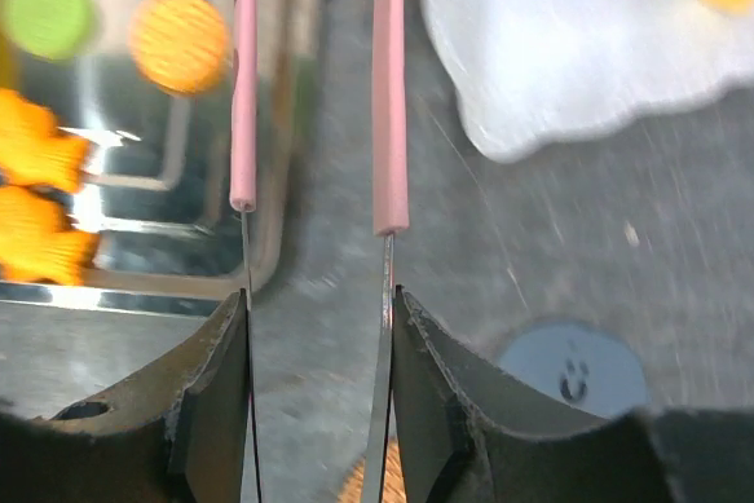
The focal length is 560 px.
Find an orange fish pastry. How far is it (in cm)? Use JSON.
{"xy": [22, 233], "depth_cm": 25.8}
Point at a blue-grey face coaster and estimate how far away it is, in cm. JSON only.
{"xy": [573, 362], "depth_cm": 29.1}
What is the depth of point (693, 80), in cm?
29.4
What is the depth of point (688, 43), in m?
0.305
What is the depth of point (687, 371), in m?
0.297
